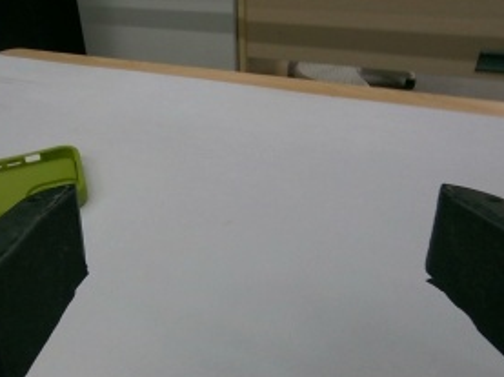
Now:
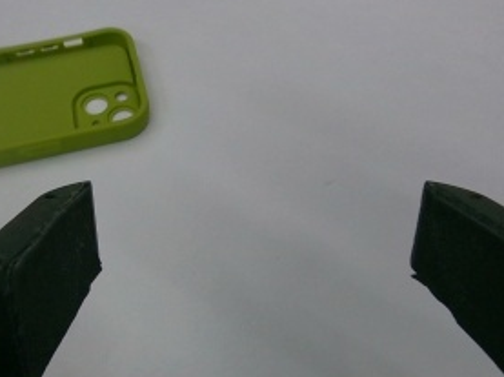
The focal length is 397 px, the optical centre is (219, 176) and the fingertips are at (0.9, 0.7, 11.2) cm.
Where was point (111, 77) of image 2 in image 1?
[60, 176]
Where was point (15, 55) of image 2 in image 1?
out of view
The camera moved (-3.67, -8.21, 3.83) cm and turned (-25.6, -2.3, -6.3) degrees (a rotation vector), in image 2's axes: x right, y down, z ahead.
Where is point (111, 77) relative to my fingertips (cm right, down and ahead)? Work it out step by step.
Same point in image 1: (60, 176)
Lens distortion: small
Corrected for the turn = (60, 176) rotated by (25.6, 2.3, 6.3) degrees = (72, -32)
Disparity in y = -32 − 77 = -109 px
Pixels from centre = -32 − 176 = -208 px
Depth = (focal length × move down − pixels from centre × move ahead) ÷ disparity = (397 × (-8.21) − (-208) × 3.83) ÷ (-109) = (-3259.37 − (-796.64)) ÷ (-109) = -2462.73 ÷ (-109) = 22.6 cm
Right of the camera = (x − centre x) × depth ÷ focal length = (111 − 219) × 22.6 ÷ 397 = -6.1 cm
Down from the camera = (y − centre y) × depth ÷ focal length = (77 − 176) × 22.6 ÷ 397 = -5.6 cm
From the fingertips = (right, down, depth) − fingertips = (-6.1, -5.6, 22.6) − (0.9, 0.7, 11.2) = (-7.0, -6.3, 11.4) cm
Is that point where the fingertips would close? no
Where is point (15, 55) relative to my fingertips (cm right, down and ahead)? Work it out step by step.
Same point in image 1: out of view, so can't triangulate
Depth ≈ 23.1 cm
Right of the camera = (x − centre x) × depth ÷ focal length = (15 − 219) × 23.1 ÷ 397 = -11.9 cm
Down from the camera = (y − centre y) × depth ÷ focal length = (55 − 176) × 23.1 ÷ 397 = -7.0 cm
From the fingertips = (right, down, depth) − fingertips = (-11.9, -7.0, 23.1) − (0.9, 0.7, 11.2) = (-12.8, -7.7, 11.9) cm
Is that point where the fingertips would close? no
